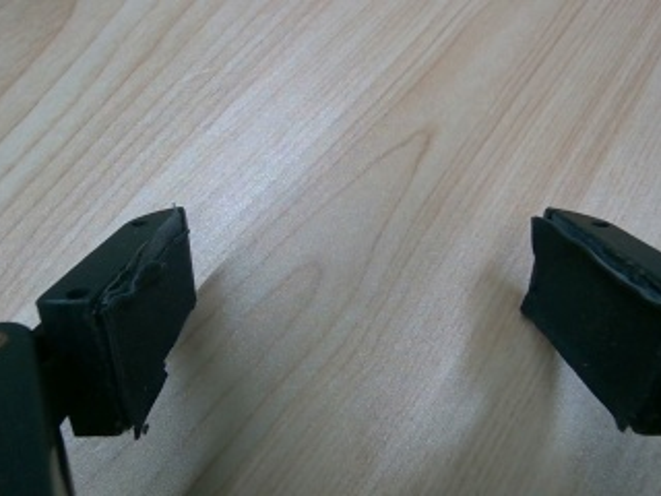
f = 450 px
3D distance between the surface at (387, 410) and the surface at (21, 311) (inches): 3.3
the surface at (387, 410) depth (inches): 3.6
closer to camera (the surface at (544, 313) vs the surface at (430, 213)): surface at (544, 313)
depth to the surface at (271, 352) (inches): 3.8
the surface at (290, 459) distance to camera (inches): 3.5
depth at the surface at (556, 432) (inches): 3.5
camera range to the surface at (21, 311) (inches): 4.0
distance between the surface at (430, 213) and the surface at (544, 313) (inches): 1.4
